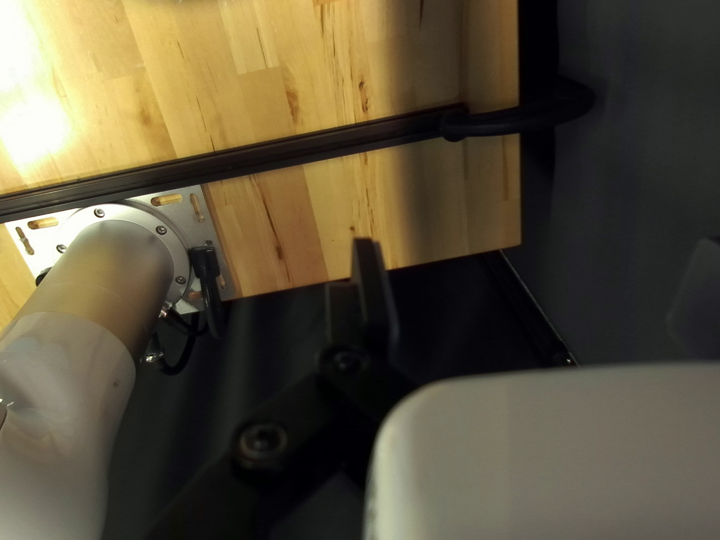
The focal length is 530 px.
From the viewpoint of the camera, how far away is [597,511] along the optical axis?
0.207 ft

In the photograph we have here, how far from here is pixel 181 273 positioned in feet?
1.64

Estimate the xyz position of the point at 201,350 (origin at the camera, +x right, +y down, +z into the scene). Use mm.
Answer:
(-190, 96, 622)

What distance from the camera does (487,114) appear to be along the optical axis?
425 mm

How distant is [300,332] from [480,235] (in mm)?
236

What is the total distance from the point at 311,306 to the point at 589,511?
1.900 ft

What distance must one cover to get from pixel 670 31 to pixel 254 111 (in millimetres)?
318

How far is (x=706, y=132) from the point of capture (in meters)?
0.40

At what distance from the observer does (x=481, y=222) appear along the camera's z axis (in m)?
0.52

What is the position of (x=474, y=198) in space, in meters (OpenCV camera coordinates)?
(0.105, -0.066, 0.502)

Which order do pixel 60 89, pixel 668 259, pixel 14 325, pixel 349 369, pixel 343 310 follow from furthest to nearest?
pixel 668 259 → pixel 60 89 → pixel 14 325 → pixel 343 310 → pixel 349 369

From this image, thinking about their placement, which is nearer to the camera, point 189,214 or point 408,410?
point 408,410

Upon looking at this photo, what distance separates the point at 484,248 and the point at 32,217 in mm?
424

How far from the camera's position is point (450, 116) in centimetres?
43.5

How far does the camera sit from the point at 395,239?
0.52 meters

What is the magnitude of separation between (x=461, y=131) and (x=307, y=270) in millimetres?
196

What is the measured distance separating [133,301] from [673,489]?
0.38 meters

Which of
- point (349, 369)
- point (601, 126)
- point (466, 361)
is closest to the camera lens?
point (349, 369)

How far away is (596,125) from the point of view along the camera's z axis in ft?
1.69

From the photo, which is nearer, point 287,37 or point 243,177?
point 287,37

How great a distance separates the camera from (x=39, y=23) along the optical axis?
386 mm

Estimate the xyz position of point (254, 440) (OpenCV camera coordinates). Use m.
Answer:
(-0.018, 0.029, 0.090)

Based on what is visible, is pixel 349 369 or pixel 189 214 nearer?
pixel 349 369
